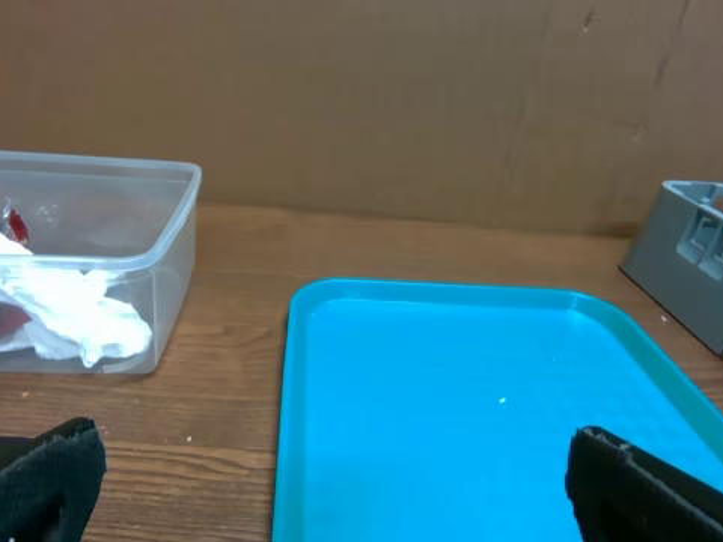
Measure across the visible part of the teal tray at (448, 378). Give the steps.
Real size ≈ 30.2 cm
Edge pixels: (282, 411), (716, 411)
Apparent size = 716 - 282 = 434 px
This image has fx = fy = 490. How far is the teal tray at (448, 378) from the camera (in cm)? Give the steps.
Depth = focal length * real size / apparent size = 490 * 30.2 / 434 = 34.1 cm
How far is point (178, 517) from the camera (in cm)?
25.5
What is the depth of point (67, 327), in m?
0.326
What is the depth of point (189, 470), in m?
0.280
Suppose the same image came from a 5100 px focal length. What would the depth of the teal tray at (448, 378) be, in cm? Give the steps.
Depth = focal length * real size / apparent size = 5100 * 30.2 / 434 = 354.9 cm
